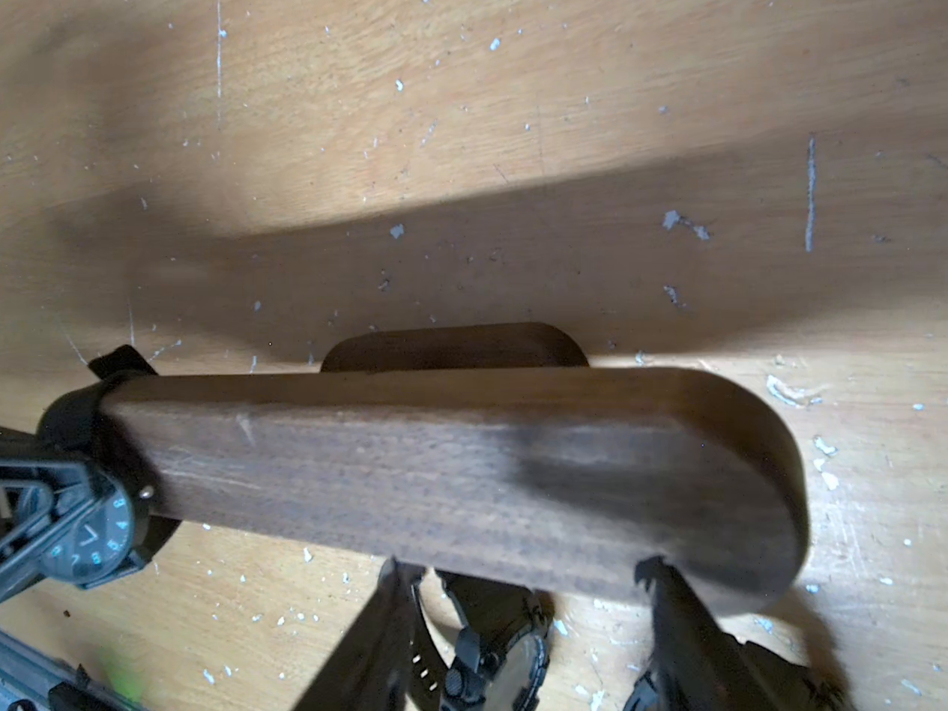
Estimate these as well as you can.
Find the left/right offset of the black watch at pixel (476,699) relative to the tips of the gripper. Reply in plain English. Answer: Roughly 1.5 cm to the left for the black watch at pixel (476,699).
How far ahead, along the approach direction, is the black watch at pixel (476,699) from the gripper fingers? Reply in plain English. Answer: 3.6 cm along the approach axis.
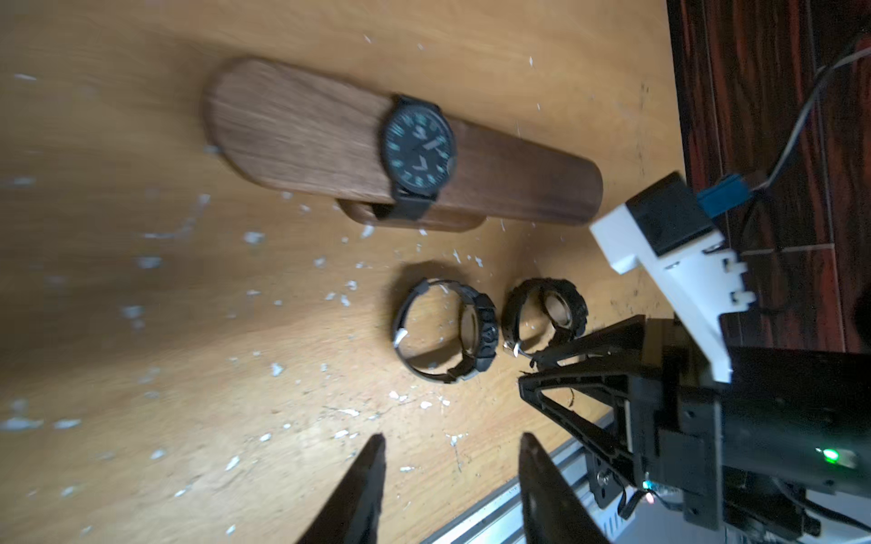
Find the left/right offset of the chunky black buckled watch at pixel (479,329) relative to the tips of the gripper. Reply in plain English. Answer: Roughly 2.5 cm to the right for the chunky black buckled watch at pixel (479,329).
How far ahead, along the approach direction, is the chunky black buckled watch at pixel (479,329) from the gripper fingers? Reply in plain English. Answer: 12.0 cm along the approach axis.
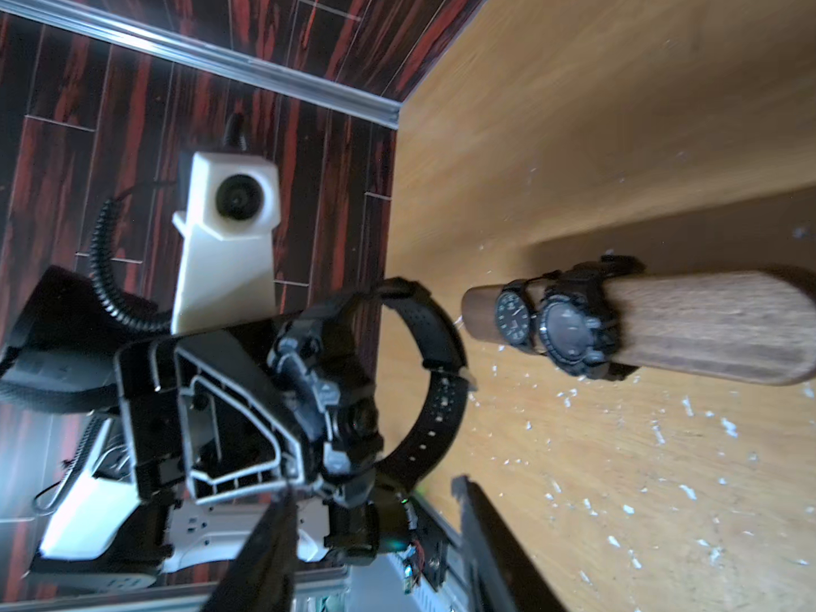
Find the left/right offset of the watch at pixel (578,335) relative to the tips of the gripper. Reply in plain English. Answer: Roughly 12.6 cm to the right for the watch at pixel (578,335).
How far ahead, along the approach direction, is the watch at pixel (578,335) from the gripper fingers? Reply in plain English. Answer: 13.3 cm along the approach axis.
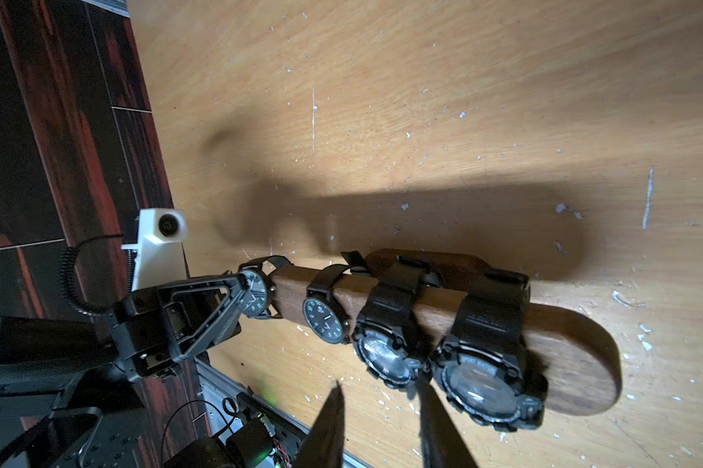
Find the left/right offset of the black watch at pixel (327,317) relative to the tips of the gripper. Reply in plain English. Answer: Roughly 3.6 cm to the left for the black watch at pixel (327,317).
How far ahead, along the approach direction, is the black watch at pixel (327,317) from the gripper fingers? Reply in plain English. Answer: 9.4 cm along the approach axis.
